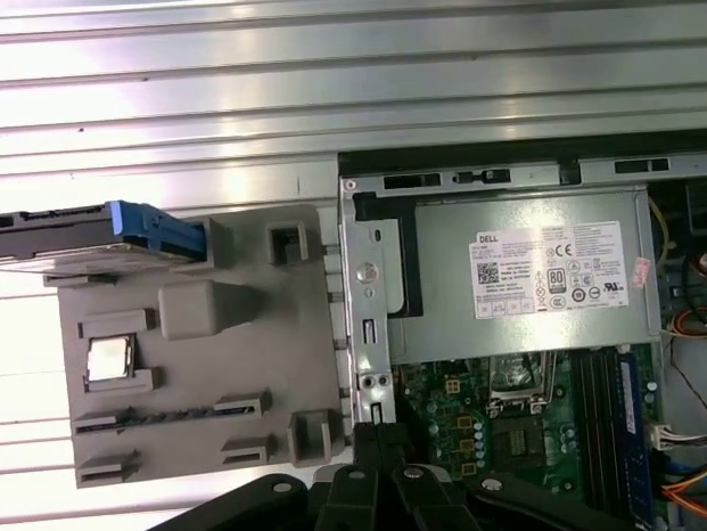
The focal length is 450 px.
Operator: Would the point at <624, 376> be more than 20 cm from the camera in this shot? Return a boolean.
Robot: true
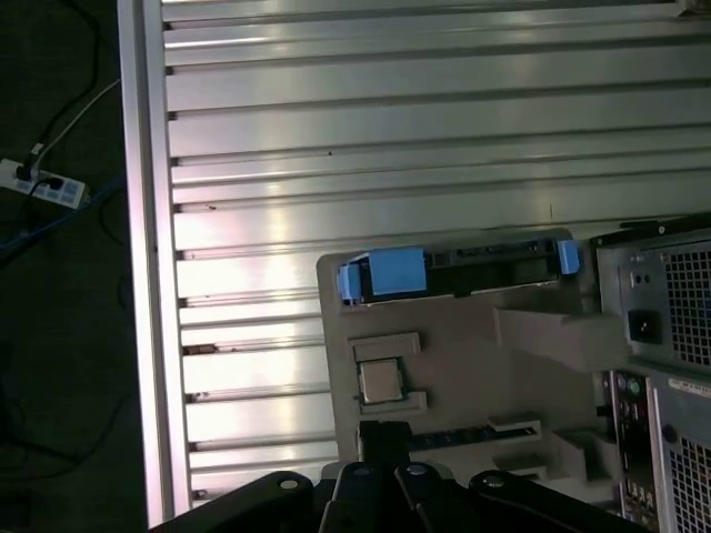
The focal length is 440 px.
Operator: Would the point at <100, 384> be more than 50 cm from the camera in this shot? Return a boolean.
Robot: true
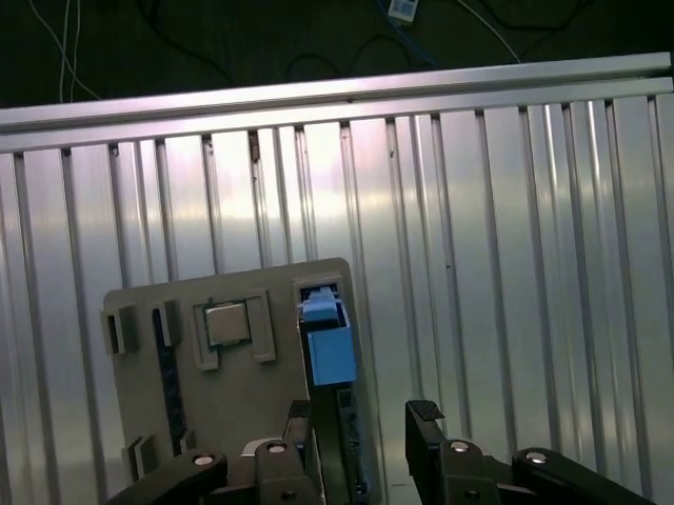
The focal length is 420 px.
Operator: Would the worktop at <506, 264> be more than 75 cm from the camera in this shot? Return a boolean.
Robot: false
